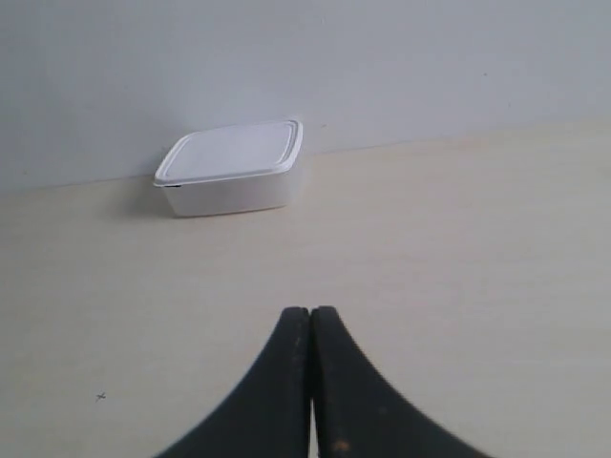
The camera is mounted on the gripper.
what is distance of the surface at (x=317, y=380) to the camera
9.1 cm.
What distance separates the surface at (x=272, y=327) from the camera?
45.1 cm.
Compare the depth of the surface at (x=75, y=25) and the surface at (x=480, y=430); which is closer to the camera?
The surface at (x=480, y=430).
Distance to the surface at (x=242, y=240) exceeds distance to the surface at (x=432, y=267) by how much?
9.8 cm.
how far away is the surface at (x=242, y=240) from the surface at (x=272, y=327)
15.1 cm.
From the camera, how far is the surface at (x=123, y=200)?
71.7 cm.
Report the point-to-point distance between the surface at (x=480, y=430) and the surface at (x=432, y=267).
17.0 cm.
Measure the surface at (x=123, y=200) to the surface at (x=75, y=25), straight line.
24.9 cm.
